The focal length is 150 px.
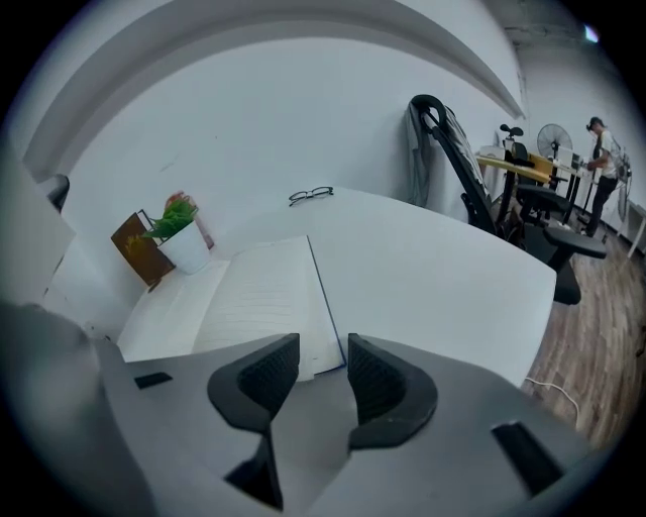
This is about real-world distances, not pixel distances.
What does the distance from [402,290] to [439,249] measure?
7.9 centimetres

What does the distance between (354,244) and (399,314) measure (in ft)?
0.38

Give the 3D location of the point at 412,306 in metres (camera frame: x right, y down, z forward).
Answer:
(0.078, 0.042, 0.121)

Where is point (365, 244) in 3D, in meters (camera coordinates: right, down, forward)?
(0.058, -0.020, 0.205)

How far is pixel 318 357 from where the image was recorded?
110mm

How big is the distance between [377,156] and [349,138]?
13.5 cm

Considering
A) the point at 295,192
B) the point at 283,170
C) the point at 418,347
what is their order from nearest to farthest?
the point at 418,347 → the point at 283,170 → the point at 295,192

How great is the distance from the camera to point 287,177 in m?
0.45

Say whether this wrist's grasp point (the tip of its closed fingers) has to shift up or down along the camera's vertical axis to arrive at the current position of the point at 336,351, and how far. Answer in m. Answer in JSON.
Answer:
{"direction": "down", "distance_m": 0.021}

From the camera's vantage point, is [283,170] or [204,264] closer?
[204,264]

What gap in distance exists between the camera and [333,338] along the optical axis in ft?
0.39

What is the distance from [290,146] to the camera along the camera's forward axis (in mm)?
404

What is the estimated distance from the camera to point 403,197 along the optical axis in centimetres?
66.0

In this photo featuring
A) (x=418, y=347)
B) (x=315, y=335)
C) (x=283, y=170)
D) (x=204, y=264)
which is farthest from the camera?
(x=283, y=170)

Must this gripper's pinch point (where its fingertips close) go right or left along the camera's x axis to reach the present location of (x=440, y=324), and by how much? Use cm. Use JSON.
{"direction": "right", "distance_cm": 10.2}

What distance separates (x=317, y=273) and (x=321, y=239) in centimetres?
7.7

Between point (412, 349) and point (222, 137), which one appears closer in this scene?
point (412, 349)

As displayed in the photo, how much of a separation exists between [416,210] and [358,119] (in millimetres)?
459

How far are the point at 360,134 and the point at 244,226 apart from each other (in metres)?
0.52

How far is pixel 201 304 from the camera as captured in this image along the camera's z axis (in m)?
0.20

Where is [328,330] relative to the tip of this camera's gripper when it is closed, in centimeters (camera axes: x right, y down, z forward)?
(1.1, 1.0, 2.0)

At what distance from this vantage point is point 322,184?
19.69 inches

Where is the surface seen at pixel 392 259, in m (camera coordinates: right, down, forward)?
(0.081, 0.000, 0.172)

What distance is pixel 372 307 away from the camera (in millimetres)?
133

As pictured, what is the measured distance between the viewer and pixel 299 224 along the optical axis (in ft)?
1.04

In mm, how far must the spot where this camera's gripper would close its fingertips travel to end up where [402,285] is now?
96

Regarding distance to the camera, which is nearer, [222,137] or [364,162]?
[222,137]
